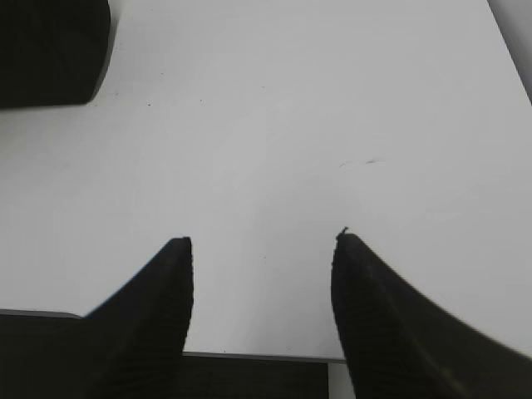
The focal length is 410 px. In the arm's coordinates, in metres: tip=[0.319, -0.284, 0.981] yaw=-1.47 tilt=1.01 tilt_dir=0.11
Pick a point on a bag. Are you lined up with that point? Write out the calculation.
Bag: pixel (51, 51)
Spot straight below the gripper: (265, 375)
Error right in the image ≈ -0.194 m
Error up in the image ≈ 0.269 m
Image right, in the arm's axes = (cos(yaw), sin(yaw)) = (cos(-1.47), sin(-1.47)) = (0.101, -0.995)
Image up, in the arm's axes = (-sin(yaw), cos(yaw)) = (0.995, 0.101)
Move = error right · image right + error up · image up = -0.194 · (0.101, -0.995) + 0.269 · (0.995, 0.101) = (0.248, 0.220) m
Target = tip + move = (0.319, -0.284) + (0.248, 0.220) = (0.567, -0.064) m
Distance to move = √(0.248² + 0.220²) = 0.332 m
Lined up (within 0.02 m)? 0.332 ≥ 0.02, so no
